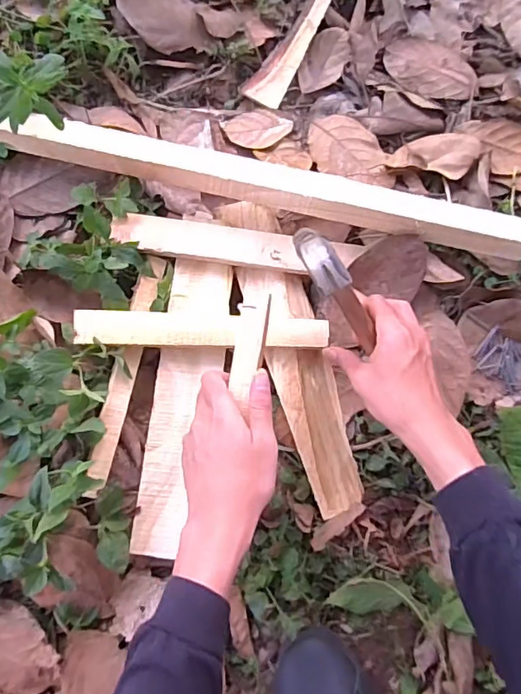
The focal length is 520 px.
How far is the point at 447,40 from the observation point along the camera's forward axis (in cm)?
62.5

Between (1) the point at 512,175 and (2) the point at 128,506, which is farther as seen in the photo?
(1) the point at 512,175

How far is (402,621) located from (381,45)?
0.657 m

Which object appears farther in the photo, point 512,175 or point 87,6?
point 512,175

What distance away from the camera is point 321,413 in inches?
22.30

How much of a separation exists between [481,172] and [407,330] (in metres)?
0.262

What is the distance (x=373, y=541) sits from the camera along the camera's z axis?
55.9 cm

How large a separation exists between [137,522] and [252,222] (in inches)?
13.35

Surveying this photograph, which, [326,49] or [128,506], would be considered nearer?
[128,506]

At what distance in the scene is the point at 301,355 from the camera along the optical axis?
0.566 m

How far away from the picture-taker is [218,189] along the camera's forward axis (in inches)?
20.90

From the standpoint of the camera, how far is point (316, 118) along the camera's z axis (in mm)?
613

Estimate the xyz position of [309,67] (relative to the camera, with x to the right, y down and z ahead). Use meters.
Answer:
(0.062, -0.351, 0.616)

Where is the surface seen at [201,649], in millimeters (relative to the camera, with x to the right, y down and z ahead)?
(-41, 205, 380)

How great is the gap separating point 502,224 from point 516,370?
0.160 meters

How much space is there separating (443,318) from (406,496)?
19.3 cm

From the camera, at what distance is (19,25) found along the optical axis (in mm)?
547

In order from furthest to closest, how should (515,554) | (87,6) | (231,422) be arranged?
(87,6) > (231,422) > (515,554)

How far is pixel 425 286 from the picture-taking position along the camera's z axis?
1.879ft

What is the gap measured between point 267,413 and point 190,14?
0.479 m

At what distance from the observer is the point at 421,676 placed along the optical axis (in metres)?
0.530

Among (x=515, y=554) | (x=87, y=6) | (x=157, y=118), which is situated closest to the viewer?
(x=515, y=554)

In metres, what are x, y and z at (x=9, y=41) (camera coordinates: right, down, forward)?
(-0.278, -0.337, 0.528)
